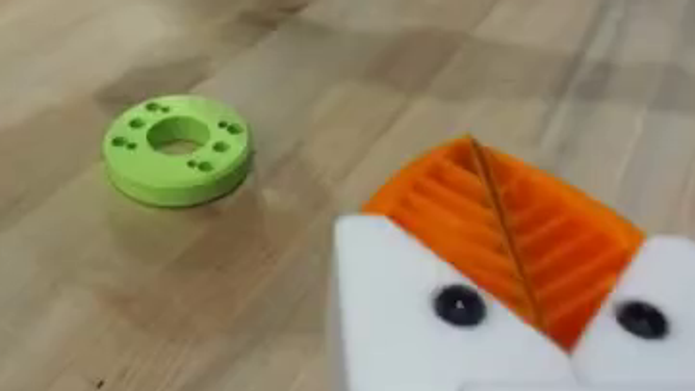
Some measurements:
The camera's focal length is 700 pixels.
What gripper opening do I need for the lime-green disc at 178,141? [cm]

8.8 cm

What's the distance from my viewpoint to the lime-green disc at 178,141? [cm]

45.3 cm

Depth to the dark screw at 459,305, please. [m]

0.112 m

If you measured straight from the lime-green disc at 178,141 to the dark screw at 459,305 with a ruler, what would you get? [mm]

358 mm

